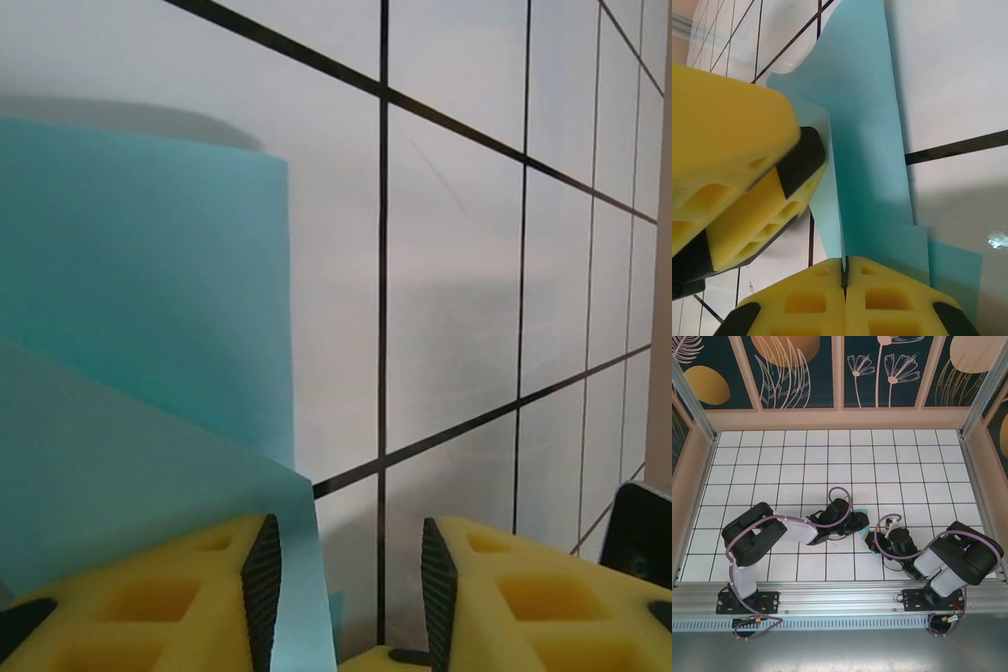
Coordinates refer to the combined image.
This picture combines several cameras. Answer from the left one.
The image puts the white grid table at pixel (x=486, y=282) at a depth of 20.3 centimetres.
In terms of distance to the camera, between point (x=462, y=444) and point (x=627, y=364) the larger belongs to point (x=627, y=364).
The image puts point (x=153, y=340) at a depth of 9.6 centimetres.
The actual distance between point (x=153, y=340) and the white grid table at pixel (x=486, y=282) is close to 13.9 centimetres.
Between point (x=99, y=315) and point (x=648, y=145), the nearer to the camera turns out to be point (x=99, y=315).
